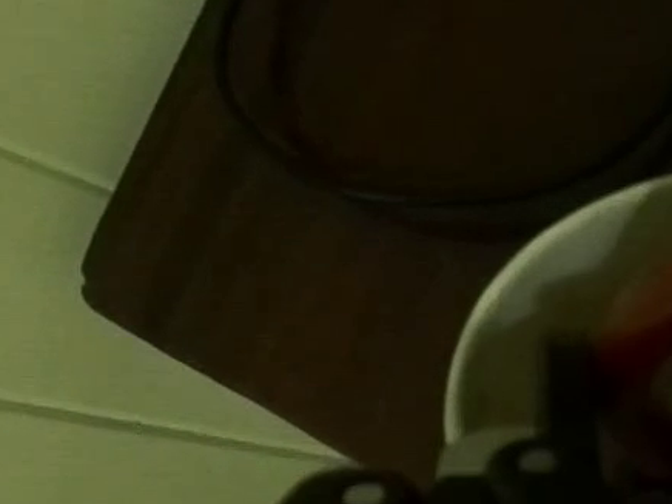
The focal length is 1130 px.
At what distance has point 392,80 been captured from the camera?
1.157 feet

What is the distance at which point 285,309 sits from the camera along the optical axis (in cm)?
35.0

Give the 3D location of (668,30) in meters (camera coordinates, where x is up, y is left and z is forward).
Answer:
(0.061, -0.091, 0.300)

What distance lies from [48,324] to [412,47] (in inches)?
6.75

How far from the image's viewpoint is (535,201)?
31.0 centimetres

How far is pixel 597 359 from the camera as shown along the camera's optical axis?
0.493 ft

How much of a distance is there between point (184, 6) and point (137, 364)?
0.460ft

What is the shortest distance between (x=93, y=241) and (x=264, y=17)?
9.5 centimetres

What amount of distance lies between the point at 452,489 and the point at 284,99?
263 mm

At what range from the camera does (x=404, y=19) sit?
0.357 m

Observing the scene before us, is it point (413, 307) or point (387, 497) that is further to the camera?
point (413, 307)

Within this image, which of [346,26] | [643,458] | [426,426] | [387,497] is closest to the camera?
[387,497]

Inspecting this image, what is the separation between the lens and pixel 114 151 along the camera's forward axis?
16.69 inches

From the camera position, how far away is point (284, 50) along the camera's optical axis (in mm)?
383

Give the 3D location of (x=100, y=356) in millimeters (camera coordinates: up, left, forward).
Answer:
(-40, 86, 451)

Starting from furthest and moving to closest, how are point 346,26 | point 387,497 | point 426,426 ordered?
1. point 346,26
2. point 426,426
3. point 387,497

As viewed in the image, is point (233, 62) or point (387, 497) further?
point (233, 62)

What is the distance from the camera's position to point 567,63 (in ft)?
1.040

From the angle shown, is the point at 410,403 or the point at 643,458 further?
the point at 410,403

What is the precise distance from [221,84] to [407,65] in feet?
0.190

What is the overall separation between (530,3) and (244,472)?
282 millimetres

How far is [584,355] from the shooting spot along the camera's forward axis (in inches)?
5.96

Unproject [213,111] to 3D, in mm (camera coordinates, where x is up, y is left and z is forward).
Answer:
(46, 39, 390)
